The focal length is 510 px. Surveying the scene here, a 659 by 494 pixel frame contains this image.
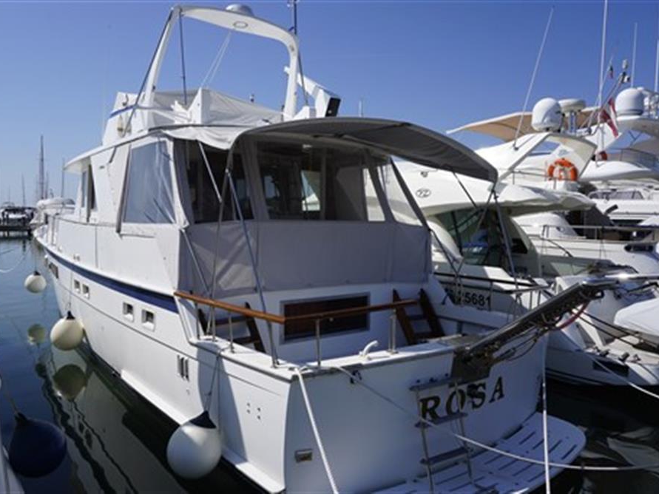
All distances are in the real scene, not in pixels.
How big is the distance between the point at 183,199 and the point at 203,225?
0.40 m

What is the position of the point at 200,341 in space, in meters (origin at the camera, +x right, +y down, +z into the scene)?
(-1.17, 0.85, 4.56)

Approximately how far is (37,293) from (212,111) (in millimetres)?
10258

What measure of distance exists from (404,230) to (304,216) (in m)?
1.32

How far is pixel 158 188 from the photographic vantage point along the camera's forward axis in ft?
18.6

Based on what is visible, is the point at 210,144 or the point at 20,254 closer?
the point at 210,144

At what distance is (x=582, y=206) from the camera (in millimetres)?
11226

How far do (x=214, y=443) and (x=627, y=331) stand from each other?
6.85 m

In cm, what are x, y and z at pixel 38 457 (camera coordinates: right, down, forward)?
(-238, 172, 411)

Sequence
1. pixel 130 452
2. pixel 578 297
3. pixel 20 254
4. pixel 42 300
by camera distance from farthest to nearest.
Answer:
pixel 20 254
pixel 42 300
pixel 130 452
pixel 578 297

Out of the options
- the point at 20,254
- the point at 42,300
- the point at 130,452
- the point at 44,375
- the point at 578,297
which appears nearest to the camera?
the point at 578,297

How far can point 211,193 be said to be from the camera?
5.70 m

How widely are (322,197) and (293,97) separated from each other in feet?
6.58

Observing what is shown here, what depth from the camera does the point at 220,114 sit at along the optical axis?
630cm

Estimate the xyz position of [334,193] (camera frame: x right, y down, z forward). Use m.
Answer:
(0.07, -0.71, 6.68)

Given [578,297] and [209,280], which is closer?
[578,297]

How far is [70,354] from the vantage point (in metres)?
9.05

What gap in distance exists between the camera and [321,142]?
617 cm

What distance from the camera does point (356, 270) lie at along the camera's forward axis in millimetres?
6241

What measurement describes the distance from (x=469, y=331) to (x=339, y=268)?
5.48 feet

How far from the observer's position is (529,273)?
408 inches

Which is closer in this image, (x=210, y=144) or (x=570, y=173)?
(x=210, y=144)

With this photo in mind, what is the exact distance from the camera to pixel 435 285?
646 centimetres
